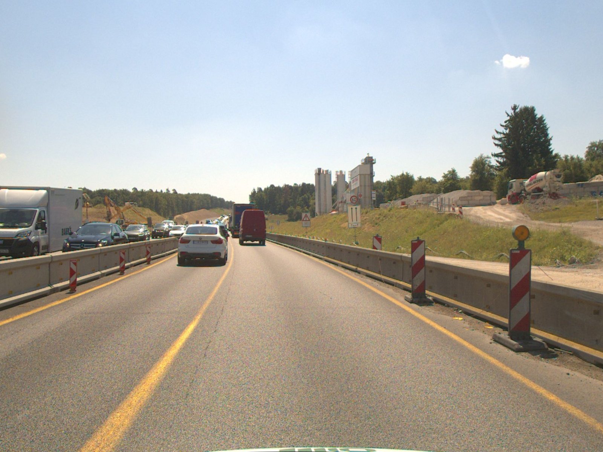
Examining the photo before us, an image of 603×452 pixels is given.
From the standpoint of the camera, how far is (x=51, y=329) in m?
8.97

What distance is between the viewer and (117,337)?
8383 mm

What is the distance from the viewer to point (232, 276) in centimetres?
1804

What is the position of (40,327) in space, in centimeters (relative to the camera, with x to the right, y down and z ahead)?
(-388, 144, 903)

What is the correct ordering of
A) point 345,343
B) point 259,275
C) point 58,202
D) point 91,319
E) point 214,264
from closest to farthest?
point 345,343 < point 91,319 < point 259,275 < point 214,264 < point 58,202

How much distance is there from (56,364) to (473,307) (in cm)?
684

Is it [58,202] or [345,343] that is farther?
[58,202]

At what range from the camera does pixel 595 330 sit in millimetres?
7101

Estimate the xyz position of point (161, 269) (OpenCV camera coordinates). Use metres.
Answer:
(-4.79, 1.41, 20.76)

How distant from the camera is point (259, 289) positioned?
48.1 feet

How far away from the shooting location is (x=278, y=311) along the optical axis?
10850 mm

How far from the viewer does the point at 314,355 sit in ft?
23.8

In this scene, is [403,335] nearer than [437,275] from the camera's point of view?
Yes

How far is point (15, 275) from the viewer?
36.1 feet

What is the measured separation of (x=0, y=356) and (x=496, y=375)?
18.2ft

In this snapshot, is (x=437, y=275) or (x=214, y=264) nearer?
(x=437, y=275)

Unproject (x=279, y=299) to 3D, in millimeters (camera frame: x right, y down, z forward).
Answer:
(-449, 1453, 12616)

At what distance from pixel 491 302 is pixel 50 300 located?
838 cm

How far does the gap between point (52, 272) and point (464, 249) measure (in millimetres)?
29398

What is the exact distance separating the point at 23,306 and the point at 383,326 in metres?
6.78

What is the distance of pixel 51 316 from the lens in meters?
10.1

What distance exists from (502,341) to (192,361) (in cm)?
413

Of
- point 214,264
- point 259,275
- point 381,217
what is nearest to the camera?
point 259,275
